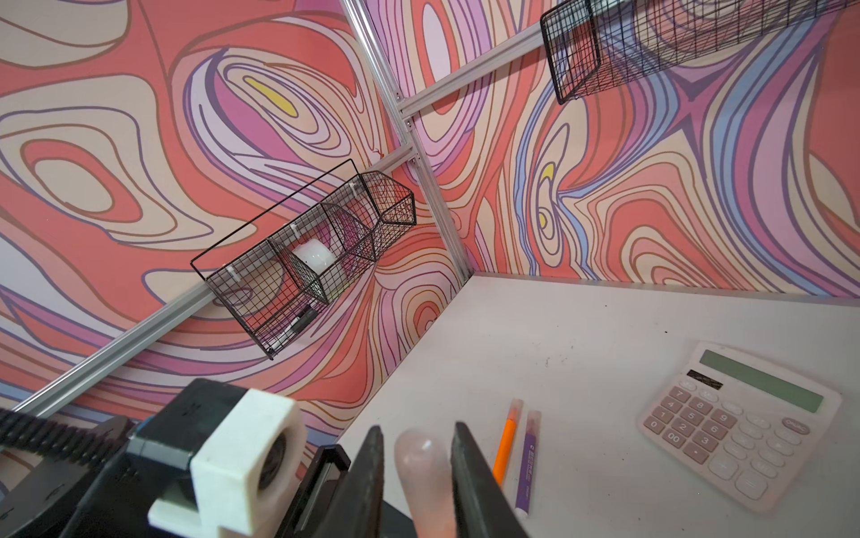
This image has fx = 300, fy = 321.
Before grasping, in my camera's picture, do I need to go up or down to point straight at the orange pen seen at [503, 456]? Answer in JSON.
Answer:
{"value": "down"}
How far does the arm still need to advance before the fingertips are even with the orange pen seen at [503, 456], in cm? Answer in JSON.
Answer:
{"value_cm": 20.7}
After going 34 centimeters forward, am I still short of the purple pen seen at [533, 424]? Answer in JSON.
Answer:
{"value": false}
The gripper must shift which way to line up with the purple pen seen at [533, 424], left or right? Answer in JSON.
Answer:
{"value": "right"}
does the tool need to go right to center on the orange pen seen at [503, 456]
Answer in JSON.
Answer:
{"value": true}
